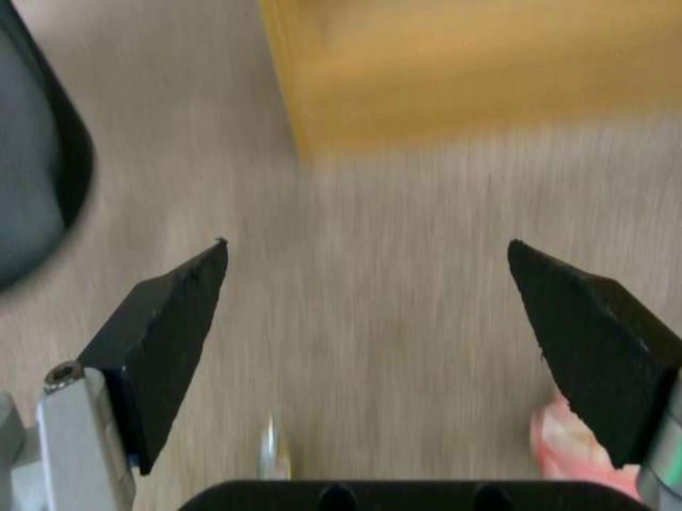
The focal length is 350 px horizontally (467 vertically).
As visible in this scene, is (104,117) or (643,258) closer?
(643,258)

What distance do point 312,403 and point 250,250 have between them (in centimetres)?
17.5

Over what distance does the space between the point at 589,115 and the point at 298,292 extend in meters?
0.41

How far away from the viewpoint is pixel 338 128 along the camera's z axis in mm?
469

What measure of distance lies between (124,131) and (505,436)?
2.079 ft

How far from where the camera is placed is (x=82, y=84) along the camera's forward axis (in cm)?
63.4

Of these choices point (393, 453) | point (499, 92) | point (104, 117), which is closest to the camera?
point (393, 453)

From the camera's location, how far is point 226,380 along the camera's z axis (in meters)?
0.37

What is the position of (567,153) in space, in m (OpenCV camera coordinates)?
(0.290, -0.097, 0.441)

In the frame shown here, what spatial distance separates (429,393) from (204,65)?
0.57 metres

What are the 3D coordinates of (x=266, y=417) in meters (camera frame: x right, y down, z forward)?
(-0.076, 0.123, 0.346)

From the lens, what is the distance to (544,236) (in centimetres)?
38.9

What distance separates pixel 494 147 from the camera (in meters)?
0.46

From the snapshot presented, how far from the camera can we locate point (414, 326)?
364mm

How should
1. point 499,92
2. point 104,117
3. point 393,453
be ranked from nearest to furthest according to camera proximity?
point 393,453 < point 499,92 < point 104,117

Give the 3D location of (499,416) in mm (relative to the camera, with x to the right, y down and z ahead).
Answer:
(142, 110, 311)

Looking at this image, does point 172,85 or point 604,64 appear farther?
point 172,85

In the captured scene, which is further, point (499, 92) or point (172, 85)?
point (172, 85)

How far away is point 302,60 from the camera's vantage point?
448 mm

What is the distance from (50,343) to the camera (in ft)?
1.41

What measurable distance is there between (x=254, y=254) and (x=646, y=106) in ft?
1.70

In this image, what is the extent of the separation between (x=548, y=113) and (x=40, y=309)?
694mm

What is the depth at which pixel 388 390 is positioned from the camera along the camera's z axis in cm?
33.8
